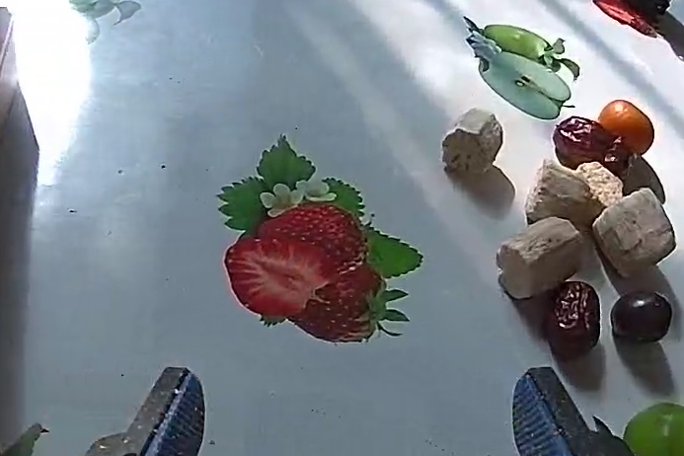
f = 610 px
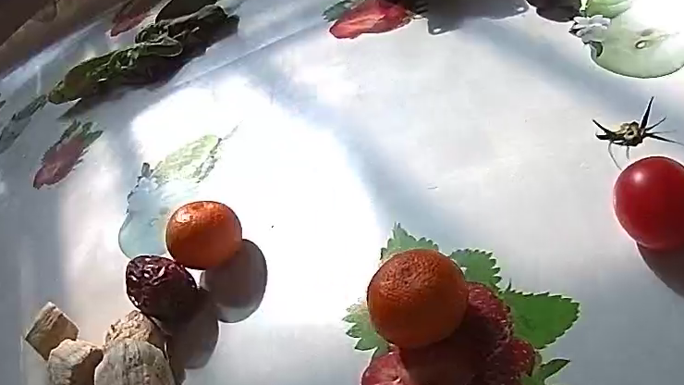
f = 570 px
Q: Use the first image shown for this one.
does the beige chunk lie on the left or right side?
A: right
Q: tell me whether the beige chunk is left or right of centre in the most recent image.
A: left
